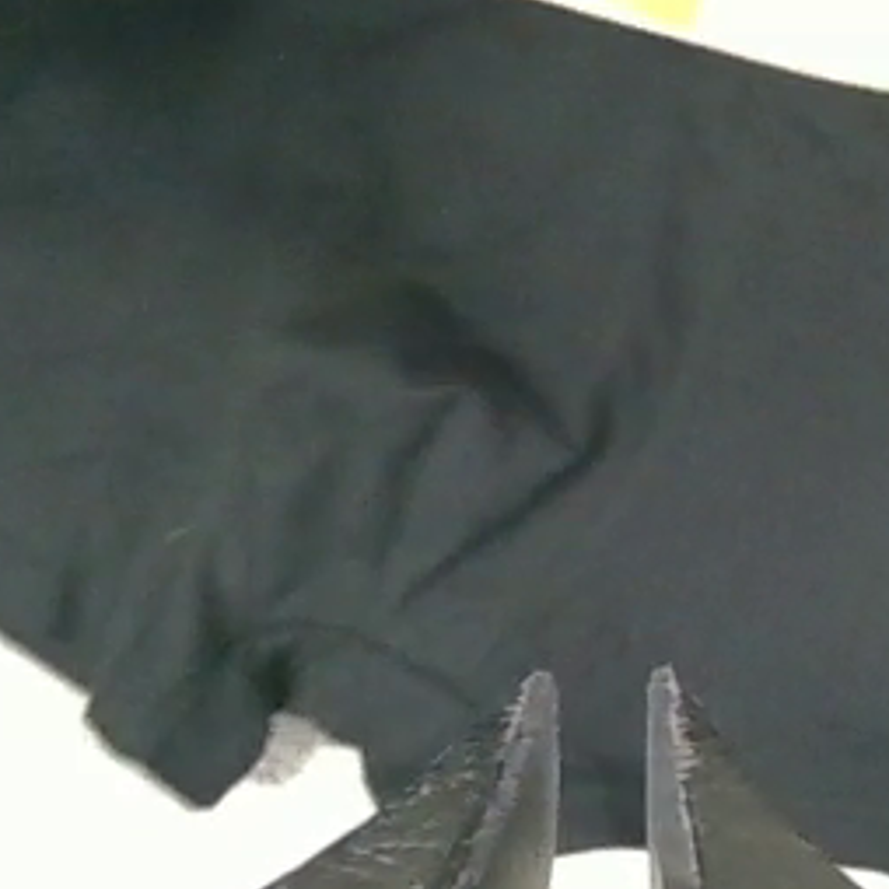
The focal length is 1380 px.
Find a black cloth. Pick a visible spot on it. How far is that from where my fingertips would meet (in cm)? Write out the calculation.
Where the fingertips would meet: at (596, 713), depth ≈ 14.9 cm
Black cloth: at (351, 337), depth ≈ 31.5 cm
Forward = object depth - fingertip depth = 31.5 - 14.9 = 16.6 cm
Right of the fingertips ≈ -6.2 cm
Down from the fingertips ≈ -6.5 cm
Straight-line distance = √(forward² + right² + down²) = √(16.6² + (-6.2)² + (-6.5)²) = 18.9 cm
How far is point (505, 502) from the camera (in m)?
0.320
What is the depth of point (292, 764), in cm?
33.9
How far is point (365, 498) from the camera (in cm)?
32.3
